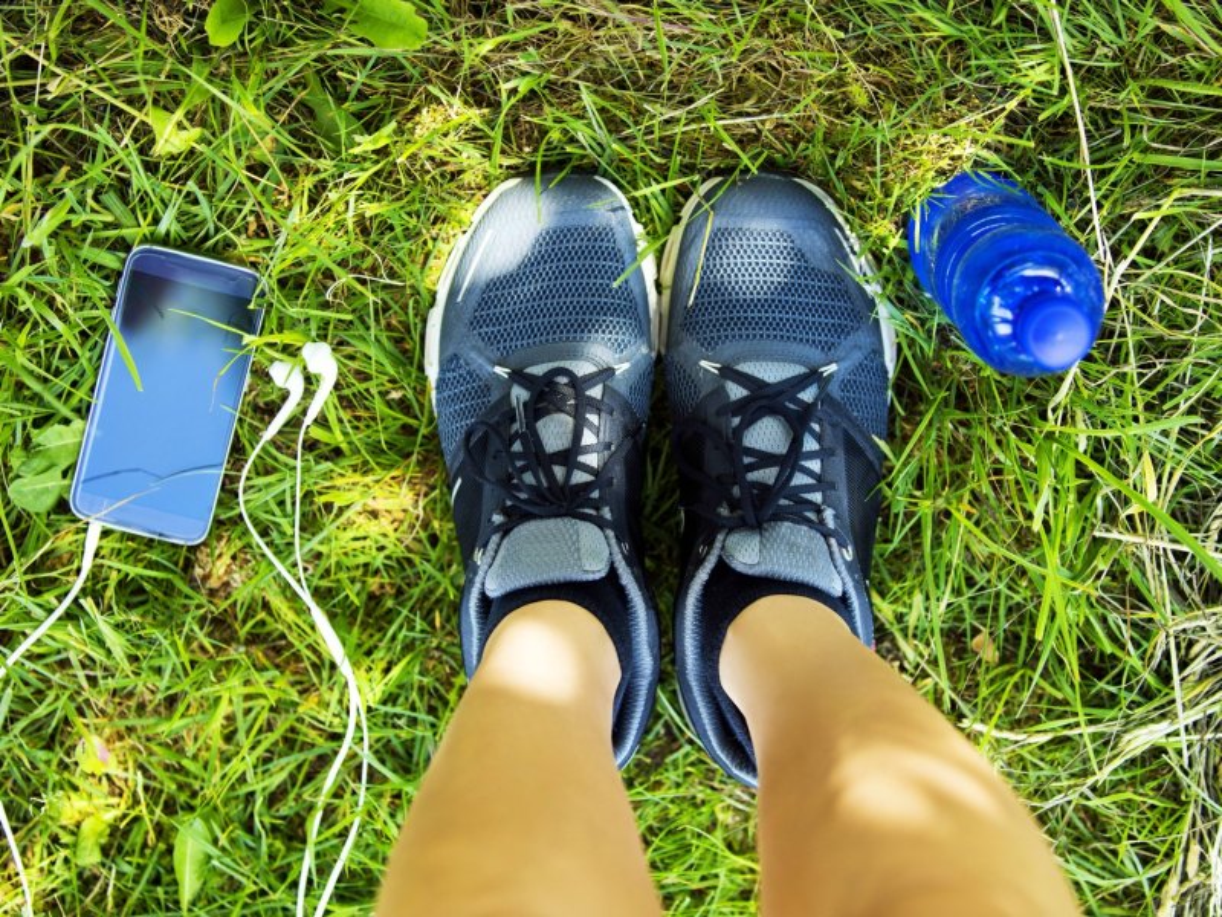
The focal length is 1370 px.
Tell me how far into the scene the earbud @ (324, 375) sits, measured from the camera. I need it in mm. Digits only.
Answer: 613
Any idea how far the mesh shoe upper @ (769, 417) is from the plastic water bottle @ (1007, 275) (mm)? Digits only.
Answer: 132
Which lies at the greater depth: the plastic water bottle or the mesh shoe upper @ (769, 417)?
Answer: mesh shoe upper
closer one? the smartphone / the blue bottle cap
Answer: blue bottle cap
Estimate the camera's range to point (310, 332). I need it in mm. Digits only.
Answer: 619
